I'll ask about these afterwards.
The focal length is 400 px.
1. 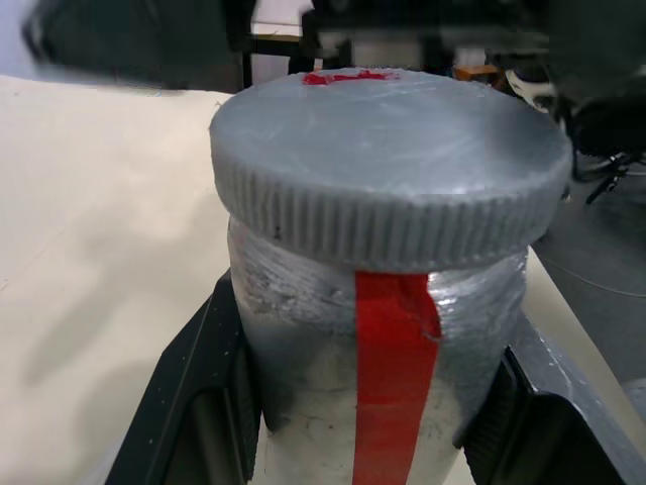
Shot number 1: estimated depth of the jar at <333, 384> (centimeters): 5.8
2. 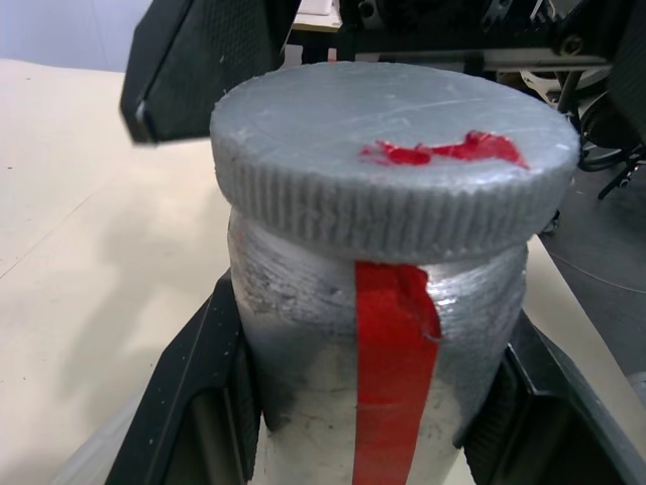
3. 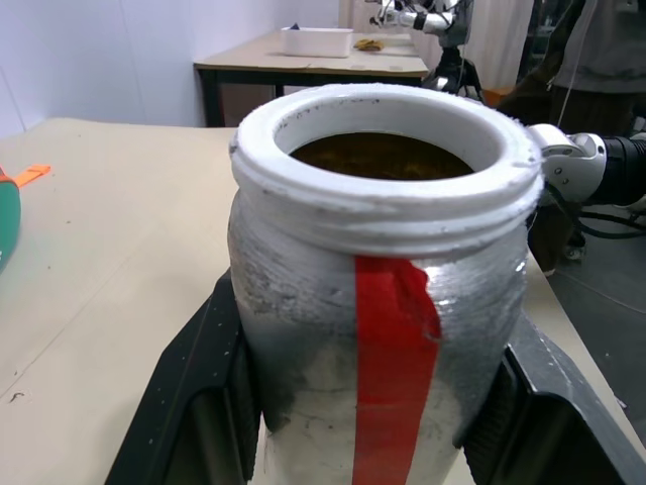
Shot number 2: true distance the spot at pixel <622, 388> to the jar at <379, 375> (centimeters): 26.7
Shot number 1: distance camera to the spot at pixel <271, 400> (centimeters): 6.8
